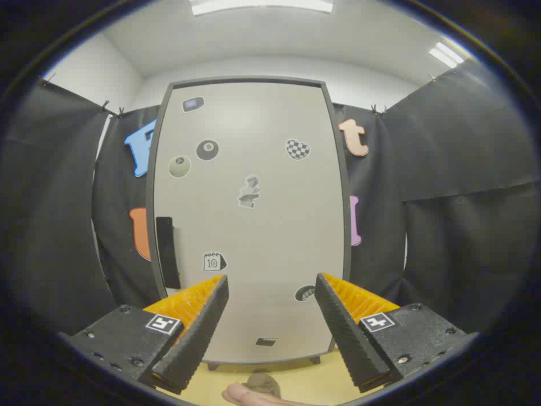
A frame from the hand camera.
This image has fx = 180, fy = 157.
I'm wondering how far the shoe cabinet @ (249, 219) is from the black vertical handle @ (167, 252). Reply in plain English. Looks like 18.8 cm.
As seen in the photo, which lies farther from the camera: the spot at (360, 305) or the checkered heart @ (297, 148)? Reply in plain English. That would be the checkered heart @ (297, 148).
What's the camera depth reading for the black vertical handle @ (167, 252)? Reply in plain English. 32.3 cm from the camera.
Who is nearer to the camera, the spot at (184, 163) or the spot at (333, 320)? Reply in plain English. The spot at (333, 320), it seems.
Any idea how far the spot at (314, 156) is from the checkered heart @ (297, 148)? Reply in plain English. ~4.2 cm
The spot at (333, 320) and the spot at (232, 252): distance? Reply in plain English. That's roughly 27.5 cm.
Need the farther of the spot at (171, 257) and the spot at (314, 156) from the camera. Reply in plain English. My answer is the spot at (314, 156).
For the spot at (232, 252) and the spot at (367, 81), which is farther from the camera? Reply in plain English. The spot at (367, 81) is further.
